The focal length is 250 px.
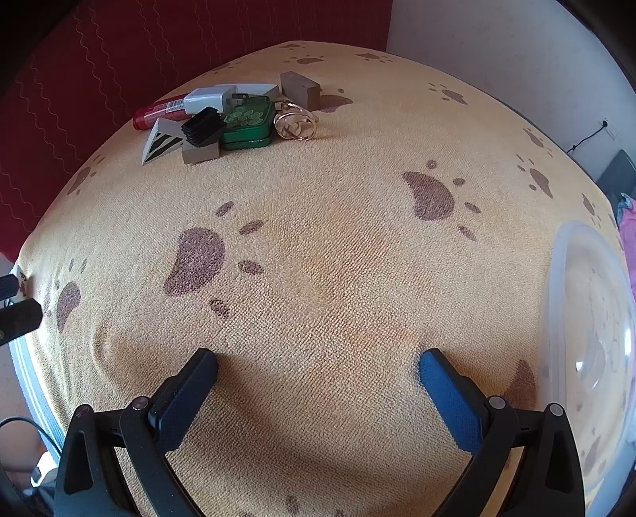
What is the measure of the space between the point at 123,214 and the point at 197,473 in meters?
0.187

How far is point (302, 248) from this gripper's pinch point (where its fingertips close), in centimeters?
5.4

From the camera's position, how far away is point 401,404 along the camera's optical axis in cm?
10.1

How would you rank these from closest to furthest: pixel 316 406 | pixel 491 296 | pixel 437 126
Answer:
pixel 316 406 < pixel 491 296 < pixel 437 126

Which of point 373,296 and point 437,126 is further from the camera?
point 437,126

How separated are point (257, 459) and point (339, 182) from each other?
0.538 ft

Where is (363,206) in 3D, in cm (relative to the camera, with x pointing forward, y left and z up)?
(14.3, -2.6, 4.5)

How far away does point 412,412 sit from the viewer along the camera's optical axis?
0.324 feet

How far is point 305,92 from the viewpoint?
16.9 centimetres

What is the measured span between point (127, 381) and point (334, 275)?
135mm

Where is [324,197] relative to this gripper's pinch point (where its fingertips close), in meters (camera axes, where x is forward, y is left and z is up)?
(0.016, -0.002, 0.087)

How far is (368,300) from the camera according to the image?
120 mm

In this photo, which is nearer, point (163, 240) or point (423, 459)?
point (423, 459)

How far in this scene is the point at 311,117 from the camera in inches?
6.10

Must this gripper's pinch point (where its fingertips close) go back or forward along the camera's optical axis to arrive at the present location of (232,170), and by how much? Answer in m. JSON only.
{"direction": "forward", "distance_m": 0.027}

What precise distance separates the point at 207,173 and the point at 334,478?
0.205 metres

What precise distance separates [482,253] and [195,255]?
17.7 centimetres

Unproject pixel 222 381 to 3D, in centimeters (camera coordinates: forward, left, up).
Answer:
(10.4, 4.7, -4.9)

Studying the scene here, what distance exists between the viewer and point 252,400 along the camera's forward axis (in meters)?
0.101

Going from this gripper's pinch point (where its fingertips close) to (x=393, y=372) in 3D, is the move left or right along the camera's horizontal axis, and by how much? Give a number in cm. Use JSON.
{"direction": "right", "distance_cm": 3.4}

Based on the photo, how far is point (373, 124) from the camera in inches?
7.10

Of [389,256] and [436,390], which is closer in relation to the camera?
[436,390]

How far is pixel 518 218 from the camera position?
146mm

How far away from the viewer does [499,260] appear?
0.428ft

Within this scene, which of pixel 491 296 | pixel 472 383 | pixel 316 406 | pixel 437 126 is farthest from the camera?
pixel 437 126

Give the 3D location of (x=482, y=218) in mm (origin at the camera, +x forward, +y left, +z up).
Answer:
(143, -116, 44)

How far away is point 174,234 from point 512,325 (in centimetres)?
21.9
